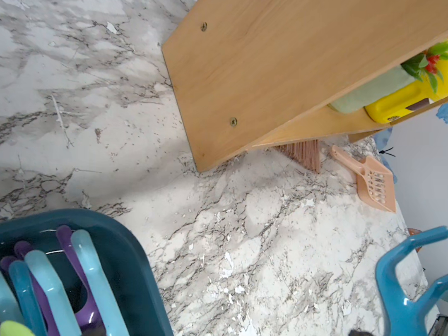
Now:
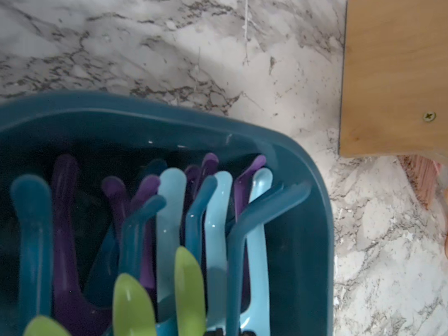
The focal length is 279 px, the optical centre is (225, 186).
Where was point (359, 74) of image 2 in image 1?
[187, 104]
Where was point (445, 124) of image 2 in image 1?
[243, 124]
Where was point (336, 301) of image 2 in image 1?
[240, 289]
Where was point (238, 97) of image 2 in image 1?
[71, 174]
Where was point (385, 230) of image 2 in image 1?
[277, 209]
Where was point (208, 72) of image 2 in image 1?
[33, 170]
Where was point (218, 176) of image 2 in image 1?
[28, 256]
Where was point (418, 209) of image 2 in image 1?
[311, 176]
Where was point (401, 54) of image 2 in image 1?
[203, 81]
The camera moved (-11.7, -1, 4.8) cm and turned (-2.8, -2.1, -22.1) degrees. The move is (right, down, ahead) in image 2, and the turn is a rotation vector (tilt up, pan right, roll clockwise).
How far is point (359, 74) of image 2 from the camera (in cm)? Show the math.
In image 1: (187, 104)
Lens distortion: small, but non-square pixels can throw off triangulation
Depth ≈ 25.9 cm
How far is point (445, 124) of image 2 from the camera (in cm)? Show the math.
In image 1: (243, 124)
Lens distortion: small
Corrected for the turn = (243, 124) rotated by (2.8, 2.1, 22.1) degrees = (278, 123)
Disparity in x = 278 - 445 = -167 px
Pixels from centre = 278 - 225 = 53 px
Depth = (focal length * move right - pixels from centre * move ahead) / disparity = (279 * (-11.7) - 53 * 4.8) / (-167) = (-3264.3 - 254.4) / (-167) = -3518.7 / (-167) = 21.1 cm
